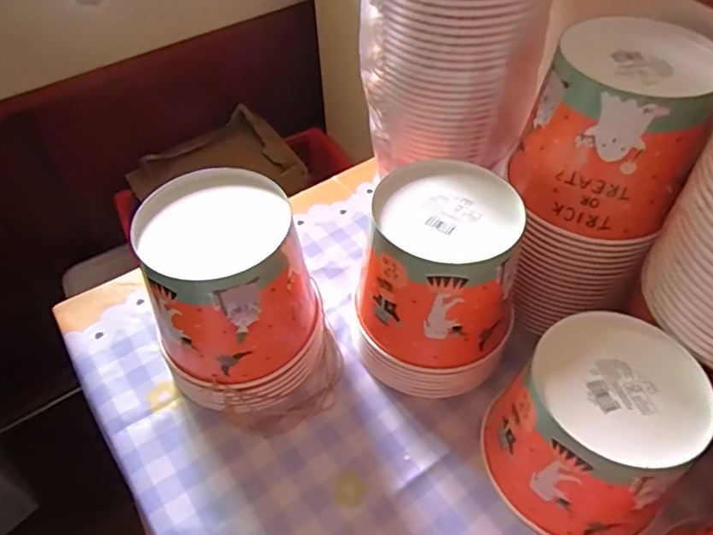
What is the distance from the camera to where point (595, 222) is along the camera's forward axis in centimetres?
48.0

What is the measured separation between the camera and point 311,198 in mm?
767

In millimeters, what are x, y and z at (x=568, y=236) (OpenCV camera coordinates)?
(202, -30, 520)

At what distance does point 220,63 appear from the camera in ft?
3.632

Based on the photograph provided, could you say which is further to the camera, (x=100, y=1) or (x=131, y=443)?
(x=100, y=1)

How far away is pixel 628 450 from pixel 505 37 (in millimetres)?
346

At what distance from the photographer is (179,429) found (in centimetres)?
53.3

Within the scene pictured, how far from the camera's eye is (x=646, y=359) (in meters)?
0.434

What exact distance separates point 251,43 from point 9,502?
3.520 ft

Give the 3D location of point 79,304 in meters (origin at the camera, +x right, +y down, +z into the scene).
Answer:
(-0.320, 0.043, 0.630)

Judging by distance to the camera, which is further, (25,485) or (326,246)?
(25,485)

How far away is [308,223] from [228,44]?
1.847 feet

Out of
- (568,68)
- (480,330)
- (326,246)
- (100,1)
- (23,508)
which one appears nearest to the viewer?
(568,68)

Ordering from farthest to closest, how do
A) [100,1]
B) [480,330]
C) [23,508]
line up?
[23,508] → [100,1] → [480,330]

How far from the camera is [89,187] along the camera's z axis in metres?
1.069

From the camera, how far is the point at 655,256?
0.458 m

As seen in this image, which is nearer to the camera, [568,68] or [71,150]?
[568,68]

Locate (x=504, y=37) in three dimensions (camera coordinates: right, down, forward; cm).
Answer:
(12.9, -20.0, 47.5)

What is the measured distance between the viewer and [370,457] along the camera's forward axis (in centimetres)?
51.5

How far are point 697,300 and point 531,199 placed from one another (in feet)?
0.528

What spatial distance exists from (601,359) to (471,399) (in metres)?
0.156

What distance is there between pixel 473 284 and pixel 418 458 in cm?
18.3

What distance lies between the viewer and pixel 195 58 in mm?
1074
